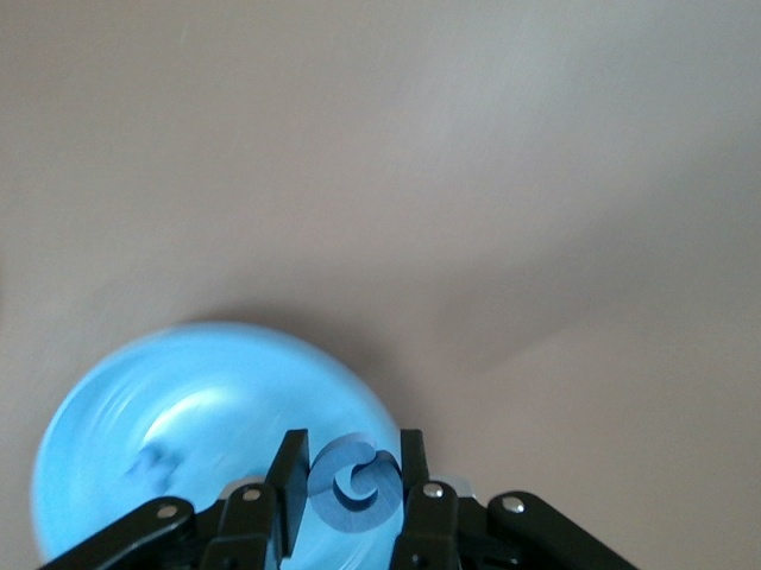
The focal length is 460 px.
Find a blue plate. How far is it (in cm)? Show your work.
Pixel: (186, 412)
Opposite edges: (36, 465), (353, 375)
Span in pixels = √((353 − 36)² + (465 − 375)²) = 330 px
Actual span ≈ 16.9 cm
Depth = focal length × actual span / span in pixels = 460 × 16.9 / 330 = 23.6 cm
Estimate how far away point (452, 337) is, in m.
0.247
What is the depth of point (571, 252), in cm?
23.8
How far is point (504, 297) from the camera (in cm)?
24.3
